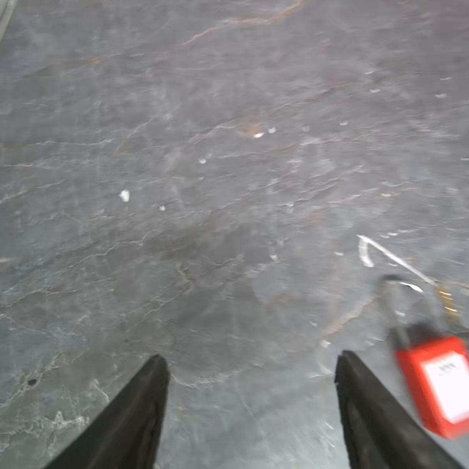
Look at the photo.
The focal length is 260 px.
**Question:** Vertically, in the gripper's view, how far is the red padlock seen at [446, 385] from the jaws' center line?
Options: 8 cm up | 8 cm down
**Answer:** 8 cm down

**Question:** Forward distance along the approach axis, fingertips to the red padlock seen at [446, 385]?
Options: 4 cm | 2 cm
**Answer:** 4 cm

**Question:** Is the brass key seen at [448, 298] found on the right side of the jaws from the camera's view?
Options: Yes | No
**Answer:** Yes

**Question:** Should you shift left or right to be lined up with the red padlock seen at [446, 385]?
Options: left | right
**Answer:** right

**Question:** If I'm looking through this camera, how far away is the brass key seen at [448, 298]?
Options: 41 cm | 21 cm
**Answer:** 21 cm

